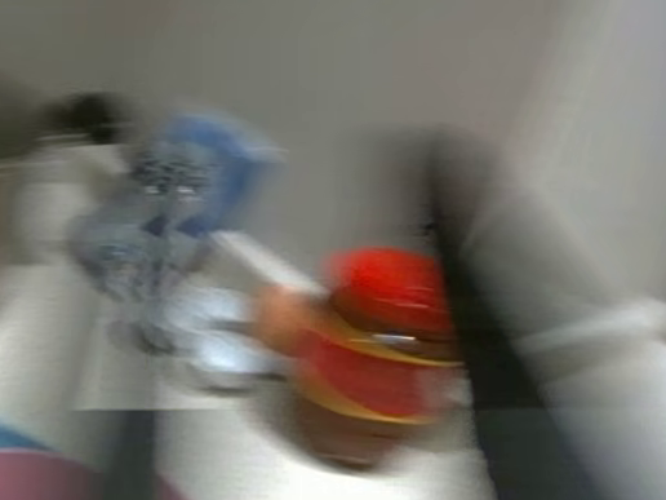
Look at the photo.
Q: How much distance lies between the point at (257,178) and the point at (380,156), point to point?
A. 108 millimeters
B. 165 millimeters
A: A.
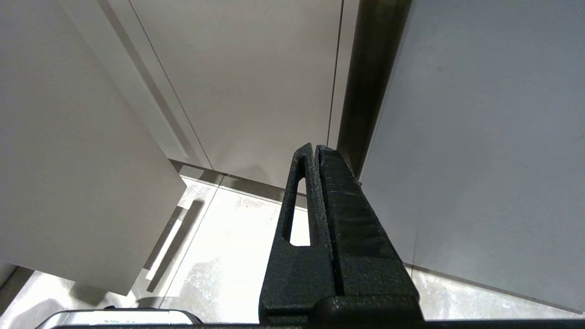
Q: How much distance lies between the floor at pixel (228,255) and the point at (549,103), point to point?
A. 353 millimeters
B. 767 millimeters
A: B.
